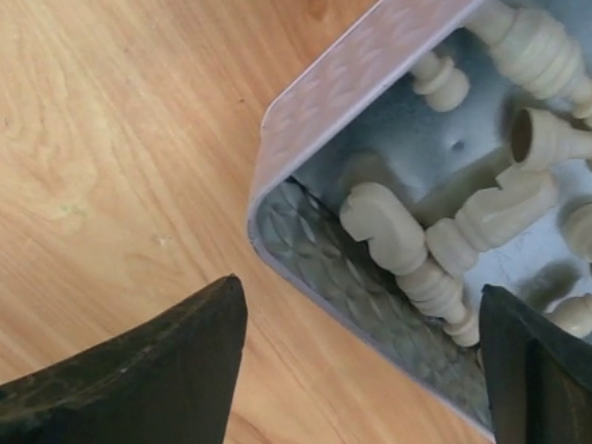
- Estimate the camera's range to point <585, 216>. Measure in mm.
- The camera is 164 millimetres from point <585, 216>.
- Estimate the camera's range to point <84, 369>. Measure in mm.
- The camera is 95 millimetres from point <84, 369>.
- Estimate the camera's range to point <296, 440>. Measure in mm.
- The camera is 230 millimetres from point <296, 440>.
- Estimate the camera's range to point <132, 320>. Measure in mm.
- The camera is 200 millimetres from point <132, 320>.
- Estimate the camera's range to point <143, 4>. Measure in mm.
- The camera is 146 millimetres from point <143, 4>.
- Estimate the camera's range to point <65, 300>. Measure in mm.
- The camera is 196 millimetres from point <65, 300>.
